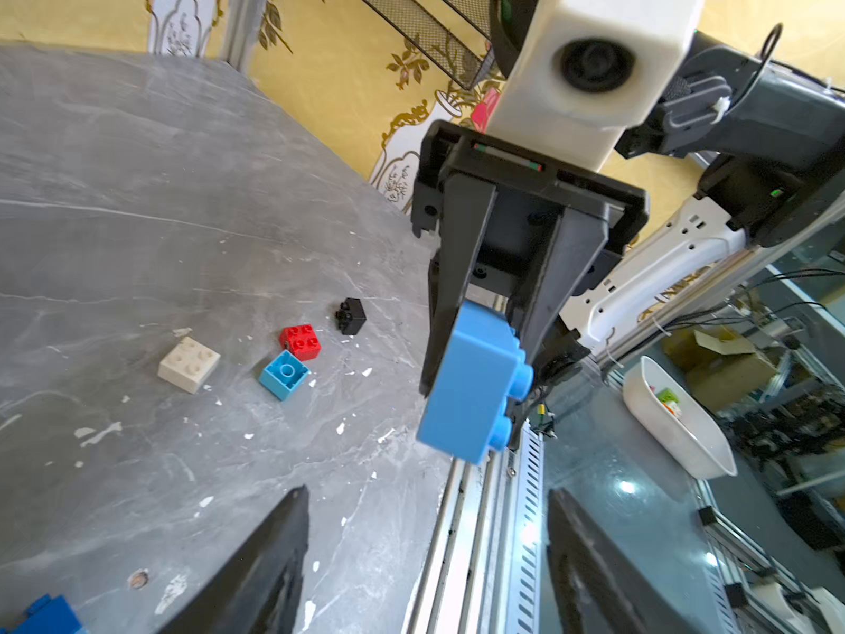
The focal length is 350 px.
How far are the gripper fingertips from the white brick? 28.0 centimetres.
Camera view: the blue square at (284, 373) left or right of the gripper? Left.
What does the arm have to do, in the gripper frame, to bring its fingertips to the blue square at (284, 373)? 13.5 centimetres left / 12.3 centimetres down / 22.0 centimetres forward.
